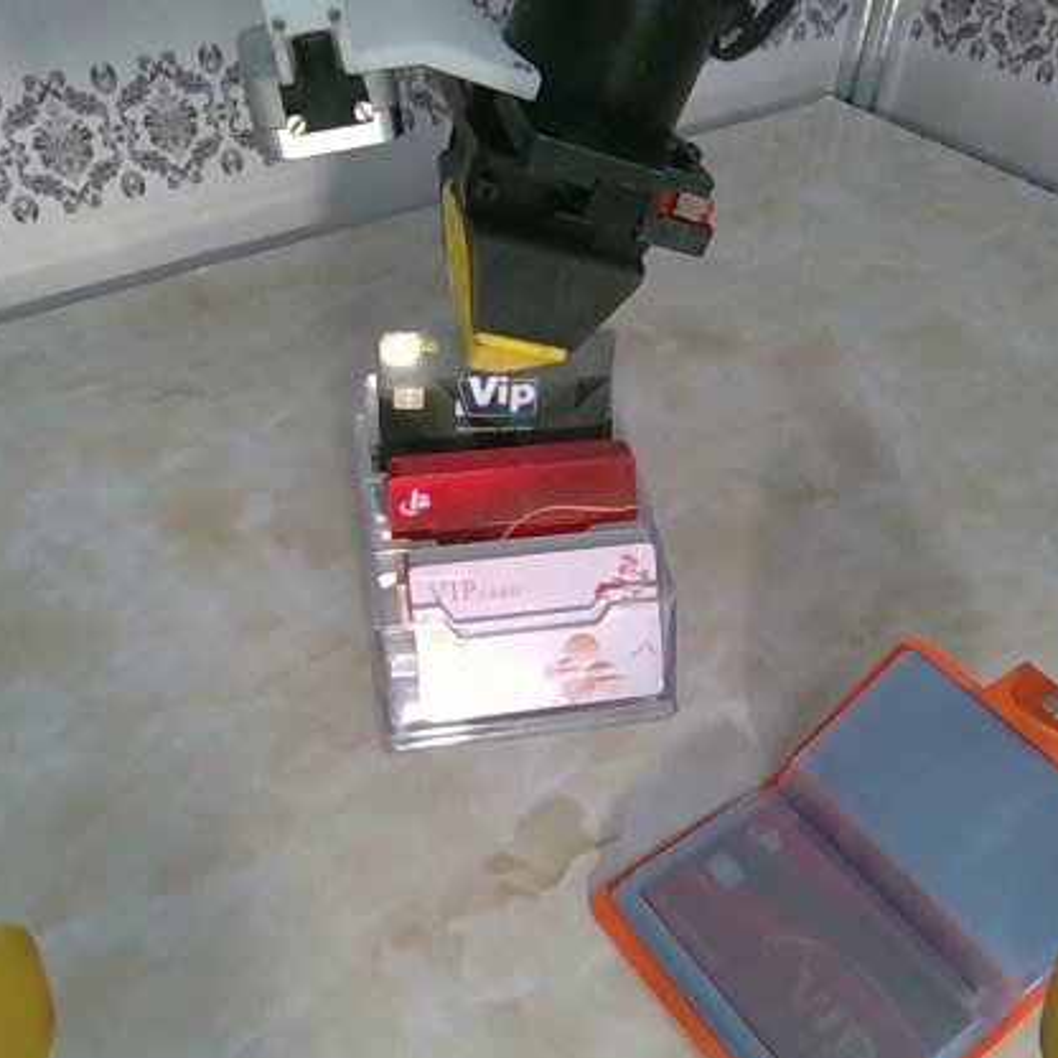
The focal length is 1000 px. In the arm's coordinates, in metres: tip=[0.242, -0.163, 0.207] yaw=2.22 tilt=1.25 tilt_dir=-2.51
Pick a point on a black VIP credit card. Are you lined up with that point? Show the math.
Black VIP credit card: pixel (443, 405)
Spot straight below the gripper: below the image
Error right in the image ≈ -0.032 m
Error up in the image ≈ 0.280 m
Image right, in the arm's axes = (cos(yaw), sin(yaw)) = (cos(2.22), sin(2.22)) = (-0.605, 0.797)
Image up, in the arm's axes = (-sin(yaw), cos(yaw)) = (-0.797, -0.605)
Move = error right × image right + error up × image up = -0.032 × (-0.605, 0.797) + 0.280 × (-0.797, -0.605) = (-0.204, -0.195) m
Target = tip + move = (0.242, -0.163) + (-0.204, -0.195) = (0.038, -0.358) m
Length of the move = √((-0.204)² + (-0.195)²) = 0.282 m
Lined up (within 0.02 m)? 0.282 ≥ 0.02, so no
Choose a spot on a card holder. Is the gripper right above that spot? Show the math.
Card holder: pixel (512, 637)
Spot straight below the gripper: below the image
Error right in the image ≈ -0.003 m
Error up in the image ≈ 0.201 m
Image right, in the arm's axes = (cos(yaw), sin(yaw)) = (cos(2.22), sin(2.22)) = (-0.605, 0.797)
Image up, in the arm's axes = (-sin(yaw), cos(yaw)) = (-0.797, -0.605)
Move = error right × image right + error up × image up = -0.003 × (-0.605, 0.797) + 0.201 × (-0.797, -0.605) = (-0.158, -0.124) m
Target = tip + move = (0.242, -0.163) + (-0.158, -0.124) = (0.084, -0.287) m
Length of the move = √((-0.158)² + (-0.124)²) = 0.201 m
Lined up (within 0.02 m)? 0.201 ≥ 0.02, so no
